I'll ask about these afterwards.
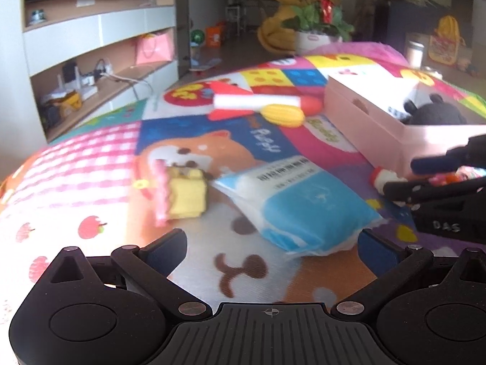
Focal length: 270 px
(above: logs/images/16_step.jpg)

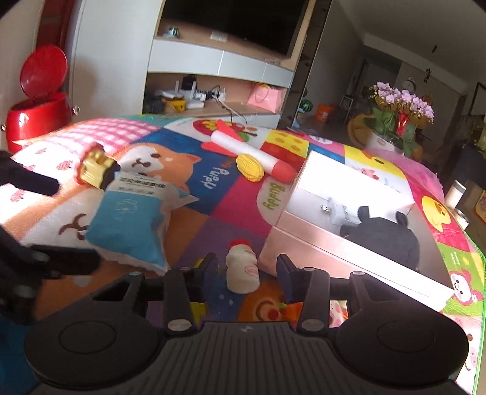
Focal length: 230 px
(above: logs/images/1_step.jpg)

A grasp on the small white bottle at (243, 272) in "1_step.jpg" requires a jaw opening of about 25 mm.
